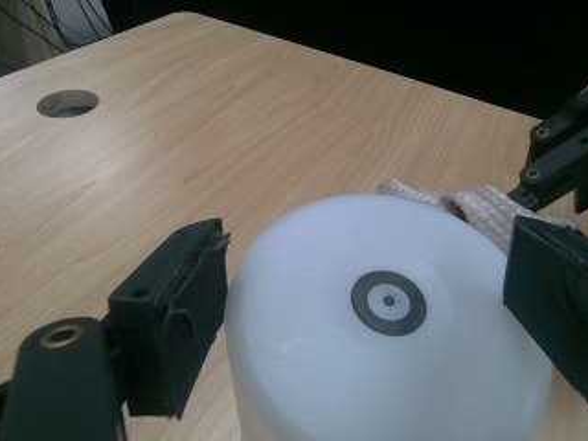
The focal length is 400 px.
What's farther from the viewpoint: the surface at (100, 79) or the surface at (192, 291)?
the surface at (100, 79)
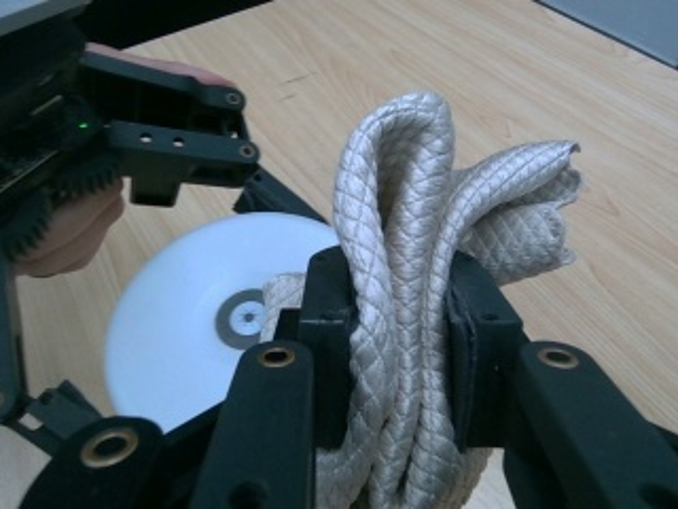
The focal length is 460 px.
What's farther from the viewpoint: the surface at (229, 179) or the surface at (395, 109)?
the surface at (229, 179)
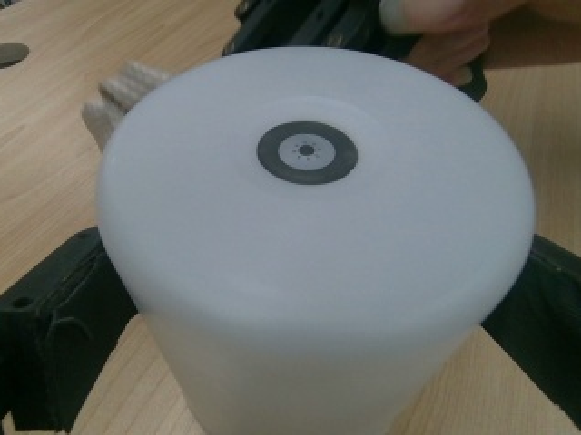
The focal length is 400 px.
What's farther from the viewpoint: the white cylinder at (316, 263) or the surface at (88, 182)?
the surface at (88, 182)
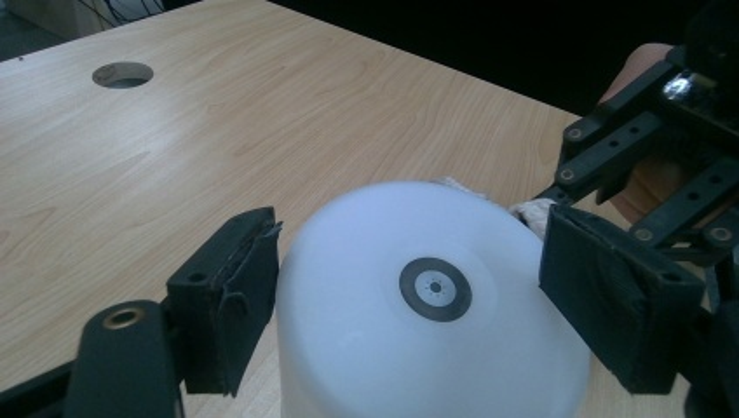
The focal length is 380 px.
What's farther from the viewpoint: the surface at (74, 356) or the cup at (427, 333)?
the surface at (74, 356)
